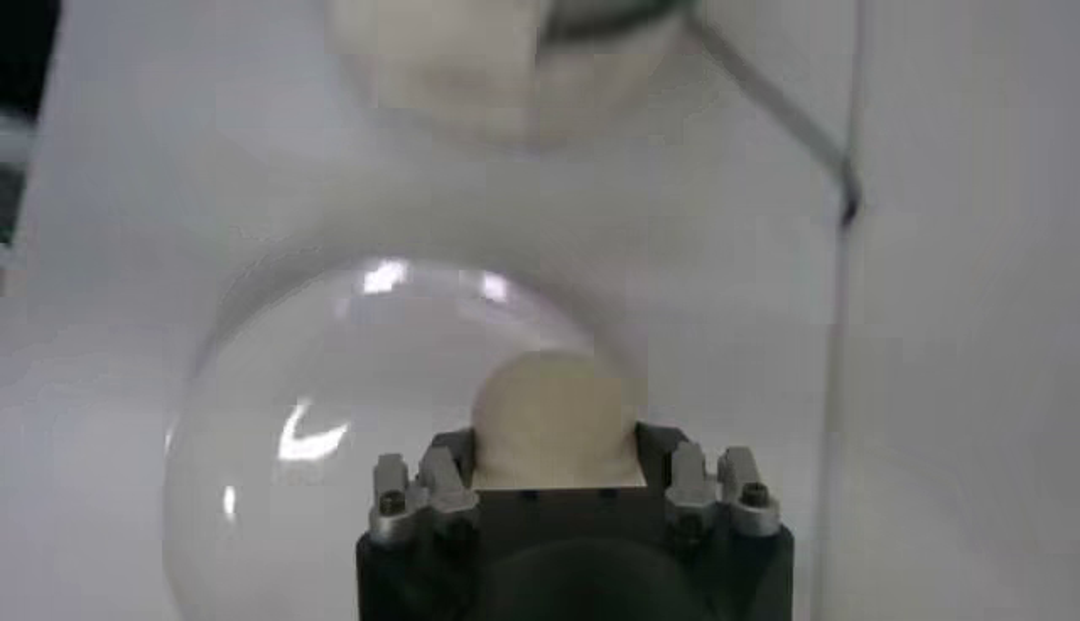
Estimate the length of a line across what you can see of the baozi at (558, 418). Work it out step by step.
Physical size ~ 6.8 cm
Endpoints: (474, 420), (636, 418)
Size in pixels = sqrt((636 - 474)**2 + (420 - 418)**2) = 162 px
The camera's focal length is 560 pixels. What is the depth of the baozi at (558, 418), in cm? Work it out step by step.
Distance = focal length * physical size / size in pixels = 560 * 6.8 / 162 = 23.5 cm
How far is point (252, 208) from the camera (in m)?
0.39
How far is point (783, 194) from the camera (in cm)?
44.4
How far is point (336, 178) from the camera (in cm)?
40.2
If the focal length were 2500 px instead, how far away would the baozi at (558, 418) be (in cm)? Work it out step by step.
Distance = focal length * physical size / size in pixels = 2500 * 6.8 / 162 = 104.9 cm
